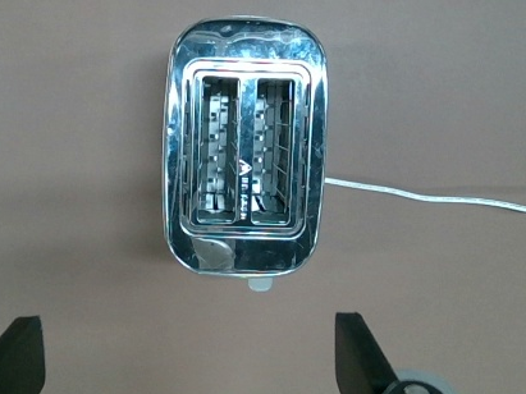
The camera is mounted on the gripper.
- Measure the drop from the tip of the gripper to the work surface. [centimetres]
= 48.9
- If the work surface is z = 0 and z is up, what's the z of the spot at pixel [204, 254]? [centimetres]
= 17.7
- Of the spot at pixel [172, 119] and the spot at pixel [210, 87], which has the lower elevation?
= spot at pixel [210, 87]
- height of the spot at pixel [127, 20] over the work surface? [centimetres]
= 0.0
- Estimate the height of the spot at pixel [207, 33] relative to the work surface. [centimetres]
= 17.9
